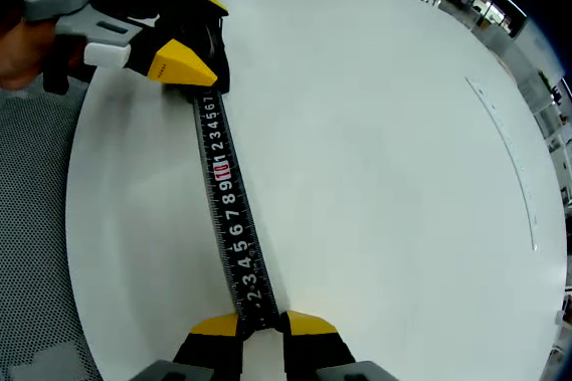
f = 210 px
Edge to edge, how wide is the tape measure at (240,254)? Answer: 2.2 cm
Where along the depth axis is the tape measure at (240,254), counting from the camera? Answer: 11.8 cm
